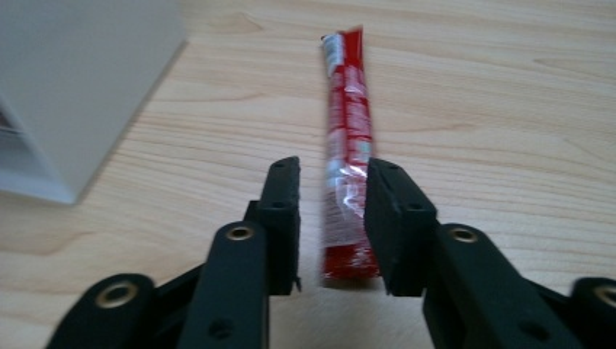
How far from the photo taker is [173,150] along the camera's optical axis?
15.8cm

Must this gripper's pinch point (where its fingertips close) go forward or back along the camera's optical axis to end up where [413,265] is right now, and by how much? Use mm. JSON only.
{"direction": "back", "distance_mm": 36}

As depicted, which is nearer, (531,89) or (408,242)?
(408,242)

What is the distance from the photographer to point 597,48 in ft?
0.64

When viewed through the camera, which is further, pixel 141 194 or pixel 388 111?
pixel 388 111

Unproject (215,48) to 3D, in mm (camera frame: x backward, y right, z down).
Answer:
(-202, -59, -81)

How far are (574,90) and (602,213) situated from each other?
3.09 inches

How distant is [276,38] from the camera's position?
20.7 centimetres

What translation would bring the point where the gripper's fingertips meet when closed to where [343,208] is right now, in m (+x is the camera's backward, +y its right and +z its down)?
(-0.001, 0.004, 0.006)

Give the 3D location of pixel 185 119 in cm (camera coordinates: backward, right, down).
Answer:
(-16.9, -6.6, -2.9)

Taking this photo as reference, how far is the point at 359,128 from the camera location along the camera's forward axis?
0.15 meters

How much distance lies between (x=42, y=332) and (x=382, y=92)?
0.18 meters

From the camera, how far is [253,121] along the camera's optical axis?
16.7cm

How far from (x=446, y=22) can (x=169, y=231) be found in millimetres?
215

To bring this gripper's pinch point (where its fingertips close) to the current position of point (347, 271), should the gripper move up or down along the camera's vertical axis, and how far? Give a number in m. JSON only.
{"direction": "down", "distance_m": 0.029}

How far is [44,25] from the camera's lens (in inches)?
4.50

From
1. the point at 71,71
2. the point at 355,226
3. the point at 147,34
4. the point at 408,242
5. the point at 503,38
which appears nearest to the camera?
the point at 408,242

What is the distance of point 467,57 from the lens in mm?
193

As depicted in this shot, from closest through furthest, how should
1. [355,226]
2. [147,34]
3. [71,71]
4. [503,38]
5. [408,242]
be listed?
[408,242] → [355,226] → [71,71] → [147,34] → [503,38]

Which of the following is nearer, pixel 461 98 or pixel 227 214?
pixel 227 214

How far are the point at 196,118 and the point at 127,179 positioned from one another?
0.152 ft

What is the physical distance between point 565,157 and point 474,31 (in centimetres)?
10.5

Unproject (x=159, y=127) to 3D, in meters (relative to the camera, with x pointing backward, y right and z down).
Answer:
(-0.166, -0.078, -0.025)

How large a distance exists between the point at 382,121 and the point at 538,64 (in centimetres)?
10.8

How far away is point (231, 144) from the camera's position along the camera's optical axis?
15.9 centimetres

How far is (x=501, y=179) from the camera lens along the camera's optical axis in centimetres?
14.5

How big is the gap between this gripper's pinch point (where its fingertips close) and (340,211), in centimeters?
0.8
